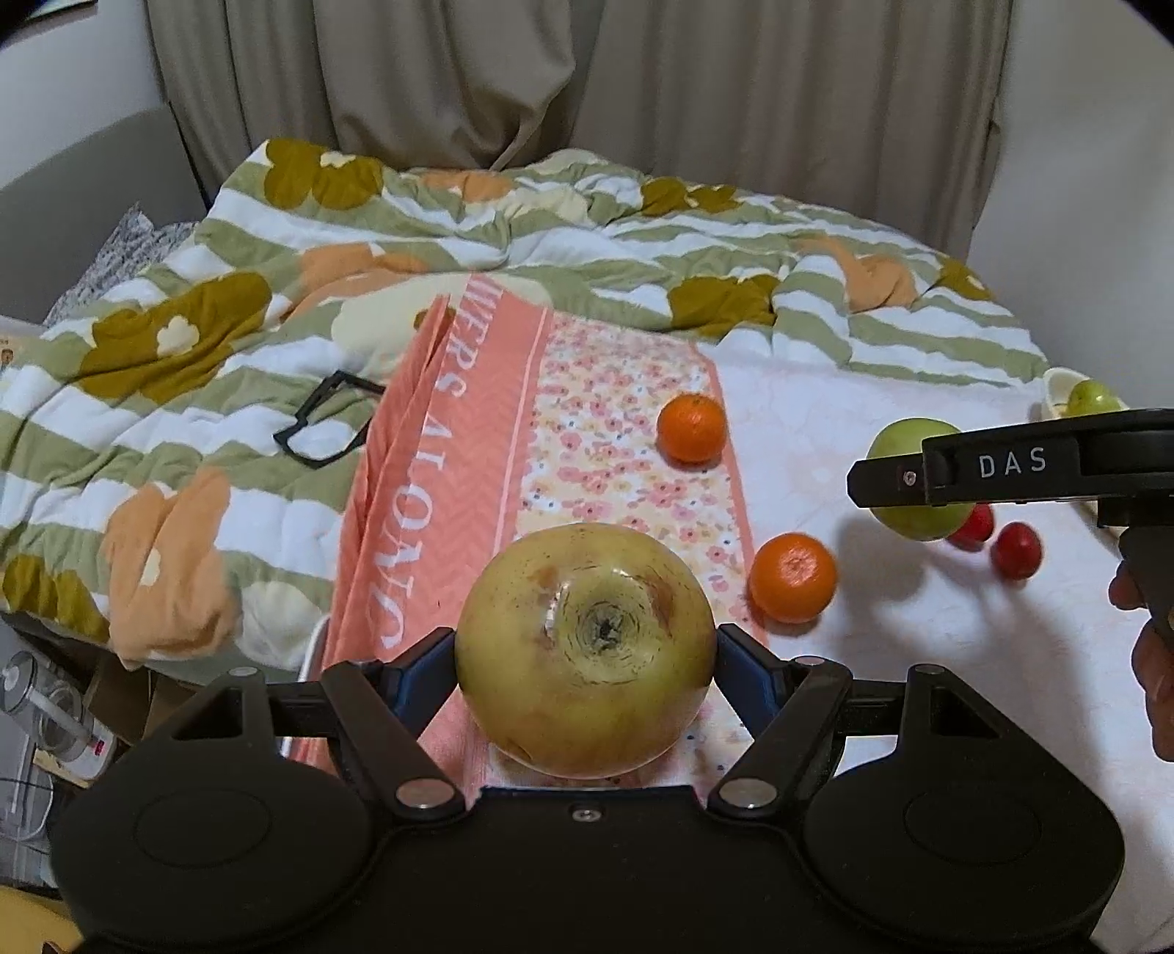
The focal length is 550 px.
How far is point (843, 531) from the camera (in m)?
0.252
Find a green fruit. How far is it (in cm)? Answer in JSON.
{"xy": [899, 439], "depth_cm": 19.0}
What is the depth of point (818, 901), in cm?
4.2
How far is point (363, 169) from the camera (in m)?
0.768
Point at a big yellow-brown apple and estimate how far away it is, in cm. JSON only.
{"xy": [585, 630], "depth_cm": 11.8}
